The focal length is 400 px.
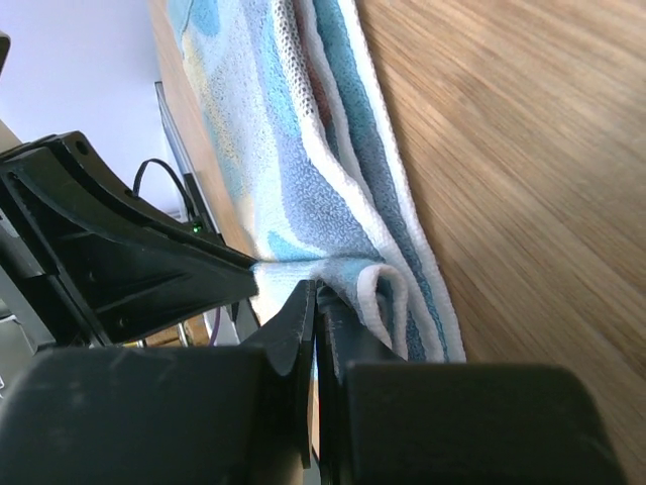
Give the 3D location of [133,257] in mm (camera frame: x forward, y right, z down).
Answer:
(195, -94, 7)

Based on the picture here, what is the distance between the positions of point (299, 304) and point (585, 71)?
86mm

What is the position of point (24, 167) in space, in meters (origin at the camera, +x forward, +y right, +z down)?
(0.160, -0.122, -0.031)

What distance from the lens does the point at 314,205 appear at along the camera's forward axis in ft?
0.403

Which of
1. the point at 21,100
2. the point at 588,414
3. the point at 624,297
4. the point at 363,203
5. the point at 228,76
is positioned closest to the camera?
the point at 588,414

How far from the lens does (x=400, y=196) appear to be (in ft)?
0.344

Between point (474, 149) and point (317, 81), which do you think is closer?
point (474, 149)

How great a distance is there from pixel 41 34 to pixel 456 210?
637 millimetres

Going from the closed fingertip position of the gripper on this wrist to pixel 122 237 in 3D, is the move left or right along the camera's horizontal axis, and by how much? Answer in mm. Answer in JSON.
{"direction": "left", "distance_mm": 92}

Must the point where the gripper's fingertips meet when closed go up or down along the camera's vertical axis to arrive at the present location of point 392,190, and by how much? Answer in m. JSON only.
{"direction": "up", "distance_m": 0.032}

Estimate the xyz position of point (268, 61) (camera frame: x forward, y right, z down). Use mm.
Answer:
(123, -17, -57)

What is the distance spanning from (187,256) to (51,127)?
56.5 cm

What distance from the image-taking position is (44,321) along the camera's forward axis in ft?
0.598

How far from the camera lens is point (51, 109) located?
584 millimetres

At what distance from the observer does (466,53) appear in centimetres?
7.8

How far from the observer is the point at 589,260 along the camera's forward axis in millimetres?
66

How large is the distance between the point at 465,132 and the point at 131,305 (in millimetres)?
189

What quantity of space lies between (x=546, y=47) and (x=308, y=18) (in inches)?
2.82

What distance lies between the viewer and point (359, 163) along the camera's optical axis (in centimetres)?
11.5

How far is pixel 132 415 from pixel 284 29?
0.356ft

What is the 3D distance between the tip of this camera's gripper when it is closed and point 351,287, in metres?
0.043

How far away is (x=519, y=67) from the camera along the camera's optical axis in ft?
0.226

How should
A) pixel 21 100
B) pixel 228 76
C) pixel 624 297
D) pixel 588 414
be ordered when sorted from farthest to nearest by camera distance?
pixel 21 100, pixel 228 76, pixel 624 297, pixel 588 414

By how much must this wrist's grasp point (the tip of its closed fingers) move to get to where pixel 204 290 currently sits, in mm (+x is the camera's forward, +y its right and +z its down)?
(61, -61, 8)

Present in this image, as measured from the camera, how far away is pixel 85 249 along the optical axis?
18.9 centimetres

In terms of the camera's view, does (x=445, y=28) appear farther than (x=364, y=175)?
No
